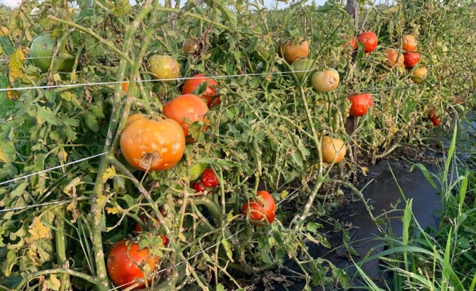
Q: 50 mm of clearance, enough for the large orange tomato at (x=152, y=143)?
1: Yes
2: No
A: 2
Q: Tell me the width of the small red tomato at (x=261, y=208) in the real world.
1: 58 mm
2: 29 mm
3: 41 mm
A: 1
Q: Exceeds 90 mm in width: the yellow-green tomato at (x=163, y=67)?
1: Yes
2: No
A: 2
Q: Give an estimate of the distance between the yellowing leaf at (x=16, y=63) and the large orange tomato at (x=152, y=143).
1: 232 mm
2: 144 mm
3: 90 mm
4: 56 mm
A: 1
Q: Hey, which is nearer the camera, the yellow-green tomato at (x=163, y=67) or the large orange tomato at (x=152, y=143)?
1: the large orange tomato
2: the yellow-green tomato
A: 1
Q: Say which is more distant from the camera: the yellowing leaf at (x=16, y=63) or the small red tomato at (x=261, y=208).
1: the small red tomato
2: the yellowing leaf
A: 1
